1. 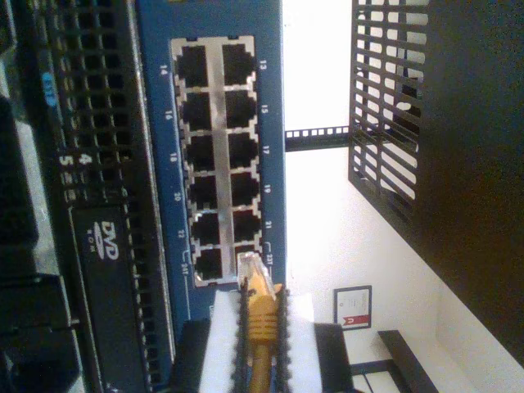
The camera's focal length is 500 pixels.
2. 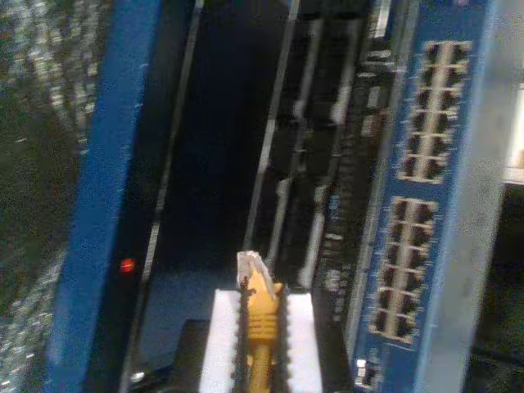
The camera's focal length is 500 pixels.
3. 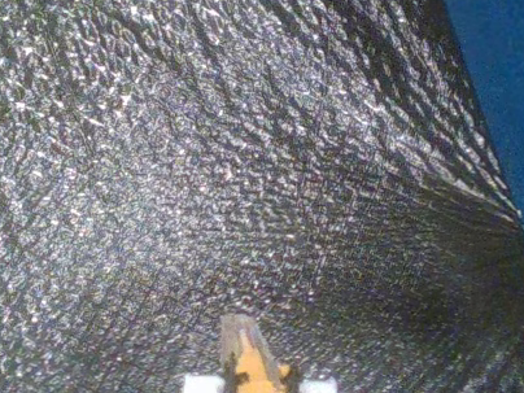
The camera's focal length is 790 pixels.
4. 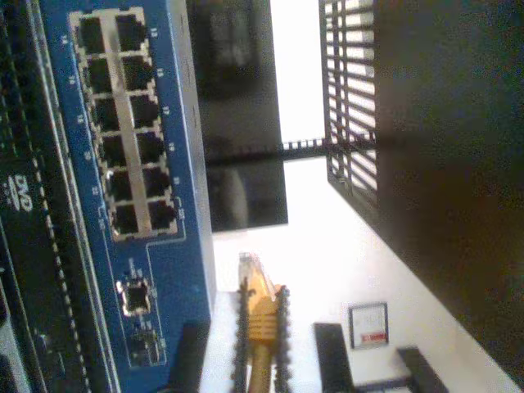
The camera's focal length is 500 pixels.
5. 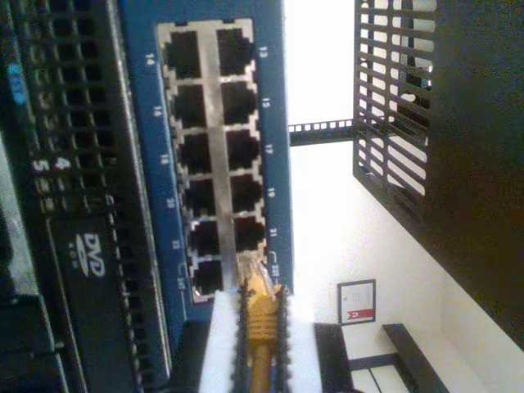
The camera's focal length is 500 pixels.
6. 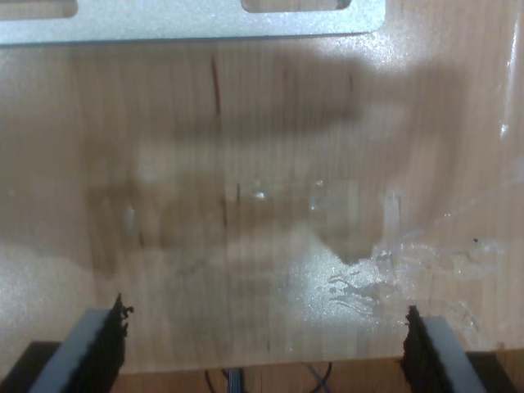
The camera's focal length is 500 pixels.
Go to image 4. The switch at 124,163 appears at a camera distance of 19.2 centimetres.
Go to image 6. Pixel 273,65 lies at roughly 15.3 centimetres from the camera.
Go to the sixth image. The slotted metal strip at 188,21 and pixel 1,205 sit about 8.3 centimetres from each other.
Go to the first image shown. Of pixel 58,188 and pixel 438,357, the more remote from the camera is pixel 438,357.
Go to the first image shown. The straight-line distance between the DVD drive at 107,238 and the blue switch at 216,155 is 4.4 centimetres.
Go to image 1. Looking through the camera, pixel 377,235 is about 302.5 centimetres away.
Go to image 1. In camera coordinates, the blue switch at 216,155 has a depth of 16.6 centimetres.
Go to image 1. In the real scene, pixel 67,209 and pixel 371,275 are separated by 310.2 centimetres, point to point.
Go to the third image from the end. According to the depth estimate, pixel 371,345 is 329.7 centimetres from the camera.
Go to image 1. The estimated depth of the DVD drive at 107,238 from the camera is 16.0 centimetres.
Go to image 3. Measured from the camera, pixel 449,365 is 38.9 centimetres away.
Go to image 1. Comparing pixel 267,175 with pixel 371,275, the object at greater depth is pixel 371,275.
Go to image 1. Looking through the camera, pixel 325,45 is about 223.9 centimetres away.
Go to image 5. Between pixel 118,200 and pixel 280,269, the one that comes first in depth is pixel 118,200.
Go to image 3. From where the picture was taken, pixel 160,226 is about 39.3 centimetres away.
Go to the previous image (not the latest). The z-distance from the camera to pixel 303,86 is 184.9 centimetres.
